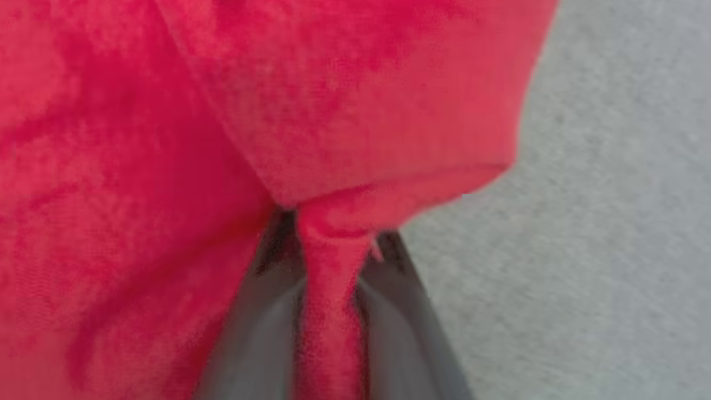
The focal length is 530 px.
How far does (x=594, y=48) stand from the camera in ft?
0.63

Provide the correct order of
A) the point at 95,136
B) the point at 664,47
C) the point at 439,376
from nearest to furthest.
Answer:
the point at 439,376 → the point at 95,136 → the point at 664,47

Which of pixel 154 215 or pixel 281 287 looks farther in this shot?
pixel 154 215

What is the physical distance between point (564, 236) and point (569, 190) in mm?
16

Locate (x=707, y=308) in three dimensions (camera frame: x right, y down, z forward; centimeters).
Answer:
(14.7, 4.5, 22.9)

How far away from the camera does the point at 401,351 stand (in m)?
0.07

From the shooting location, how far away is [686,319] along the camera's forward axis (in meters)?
0.22

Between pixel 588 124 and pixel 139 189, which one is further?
pixel 588 124

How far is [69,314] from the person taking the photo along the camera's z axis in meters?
0.12

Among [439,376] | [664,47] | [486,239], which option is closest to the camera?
[439,376]

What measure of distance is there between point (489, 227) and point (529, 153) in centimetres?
2.9

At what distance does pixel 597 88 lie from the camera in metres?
0.19

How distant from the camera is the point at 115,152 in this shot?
116 mm

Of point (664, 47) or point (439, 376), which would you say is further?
point (664, 47)

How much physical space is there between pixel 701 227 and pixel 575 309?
76 mm

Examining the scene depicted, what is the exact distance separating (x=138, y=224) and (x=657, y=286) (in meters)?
0.20

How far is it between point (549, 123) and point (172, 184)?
0.13 metres

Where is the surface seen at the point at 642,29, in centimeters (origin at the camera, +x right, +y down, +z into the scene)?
(11.1, -6.6, 20.4)

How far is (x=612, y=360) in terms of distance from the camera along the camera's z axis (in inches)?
8.13

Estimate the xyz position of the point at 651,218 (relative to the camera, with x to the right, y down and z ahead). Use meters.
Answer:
(0.114, 0.007, 0.210)

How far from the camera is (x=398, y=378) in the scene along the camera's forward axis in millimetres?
68

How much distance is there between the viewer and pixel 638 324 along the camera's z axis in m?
0.21

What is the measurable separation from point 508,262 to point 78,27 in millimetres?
145
